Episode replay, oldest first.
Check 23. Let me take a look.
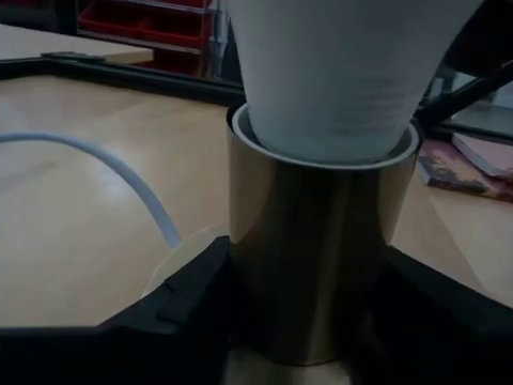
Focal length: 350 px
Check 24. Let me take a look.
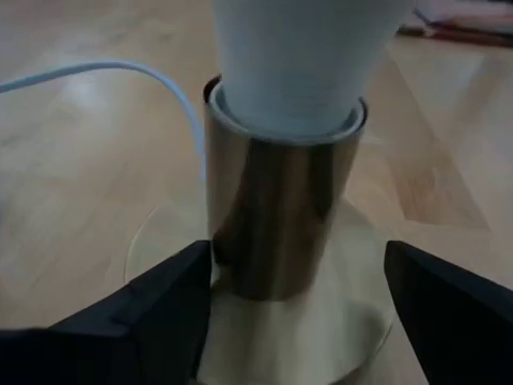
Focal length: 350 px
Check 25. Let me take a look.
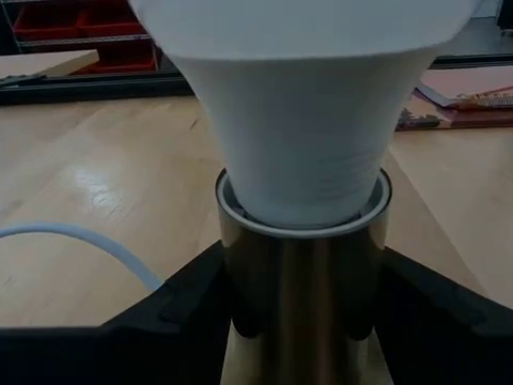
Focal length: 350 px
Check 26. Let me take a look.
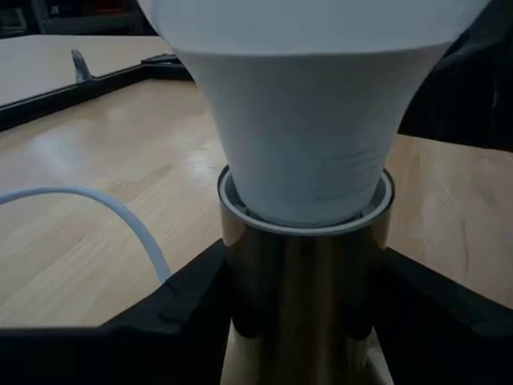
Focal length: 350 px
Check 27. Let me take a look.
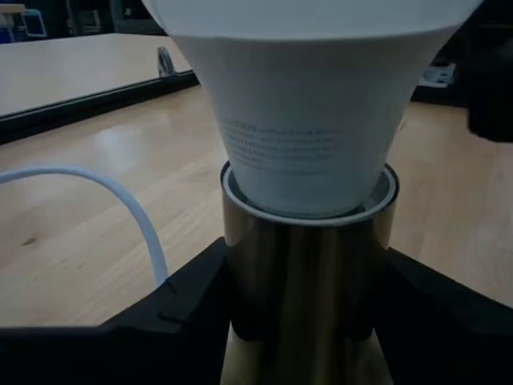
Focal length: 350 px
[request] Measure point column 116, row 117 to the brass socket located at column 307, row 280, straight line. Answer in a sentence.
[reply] The real-world distance between point column 116, row 117 and the brass socket located at column 307, row 280 is approximately 34.6 cm.
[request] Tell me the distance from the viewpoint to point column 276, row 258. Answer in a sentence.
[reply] The image puts point column 276, row 258 at a depth of 7.0 cm.
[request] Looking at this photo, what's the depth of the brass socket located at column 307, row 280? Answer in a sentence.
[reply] Measured from the camera, the brass socket located at column 307, row 280 is 7.1 cm away.
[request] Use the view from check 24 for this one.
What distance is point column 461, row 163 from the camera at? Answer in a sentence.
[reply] Measured from the camera, point column 461, row 163 is 21.1 cm away.
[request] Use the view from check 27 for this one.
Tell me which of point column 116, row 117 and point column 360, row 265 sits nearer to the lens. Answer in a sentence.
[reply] Checking point column 116, row 117 against point column 360, row 265, the one with less depth is point column 360, row 265.
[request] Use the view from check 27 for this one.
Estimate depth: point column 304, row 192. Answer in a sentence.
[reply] From the look of it, point column 304, row 192 is 6.4 cm from the camera.
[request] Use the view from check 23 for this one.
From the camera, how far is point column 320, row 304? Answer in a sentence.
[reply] Measured from the camera, point column 320, row 304 is 7.1 cm away.
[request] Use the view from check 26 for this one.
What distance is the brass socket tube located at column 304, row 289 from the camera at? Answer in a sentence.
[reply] The brass socket tube located at column 304, row 289 is at a depth of 6.9 cm.
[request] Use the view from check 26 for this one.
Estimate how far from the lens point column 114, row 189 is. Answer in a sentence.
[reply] The z-distance from the camera to point column 114, row 189 is 22.1 cm.
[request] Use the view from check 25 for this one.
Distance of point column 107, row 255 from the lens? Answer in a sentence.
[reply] The camera's distance to point column 107, row 255 comes out to 17.4 cm.
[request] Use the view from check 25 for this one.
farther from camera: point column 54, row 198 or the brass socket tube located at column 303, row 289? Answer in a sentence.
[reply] Between point column 54, row 198 and the brass socket tube located at column 303, row 289, the object deeper in the scene is point column 54, row 198.
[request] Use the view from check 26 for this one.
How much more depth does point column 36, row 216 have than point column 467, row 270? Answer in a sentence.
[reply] The additional distance from the camera to point column 36, row 216, beyond point column 467, row 270, is 5.2 cm.
